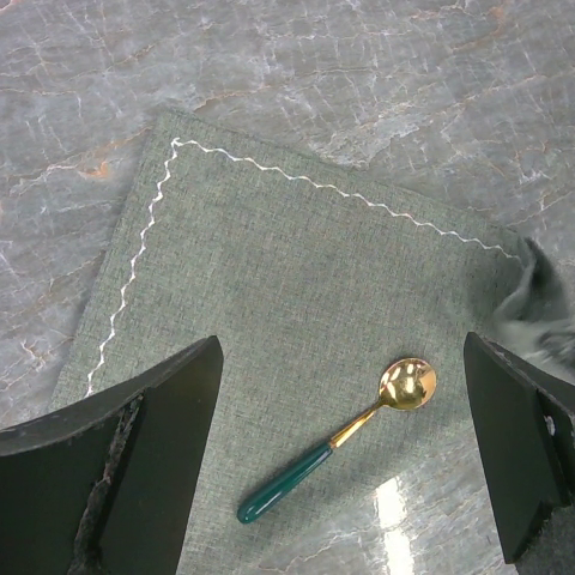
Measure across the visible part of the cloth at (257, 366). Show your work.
Physical span ≈ 30.6 cm
Edge pixels: (89, 303), (452, 439)
Span in the image = sqrt((452 - 89)^2 + (439 - 303)^2) = 388 px
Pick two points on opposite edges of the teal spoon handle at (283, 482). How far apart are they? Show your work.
Physical span ≈ 8.5 cm
Edge pixels: (238, 519), (330, 445)
Span in the image = sqrt((330 - 238)^2 + (519 - 445)^2) = 118 px
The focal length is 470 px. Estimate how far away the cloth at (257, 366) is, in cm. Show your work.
Depth = focal length * physical span / span in the image = 470 * 30.6 / 388 = 37.1 cm
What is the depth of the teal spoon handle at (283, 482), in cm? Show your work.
Depth = focal length * physical span / span in the image = 470 * 8.5 / 118 = 33.9 cm
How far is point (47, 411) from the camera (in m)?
0.327
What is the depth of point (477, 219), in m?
0.421
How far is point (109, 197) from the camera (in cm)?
34.8
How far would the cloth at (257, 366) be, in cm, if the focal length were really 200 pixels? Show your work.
Depth = focal length * physical span / span in the image = 200 * 30.6 / 388 = 15.8 cm
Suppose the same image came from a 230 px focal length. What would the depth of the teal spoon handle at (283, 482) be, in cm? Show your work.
Depth = focal length * physical span / span in the image = 230 * 8.5 / 118 = 16.6 cm
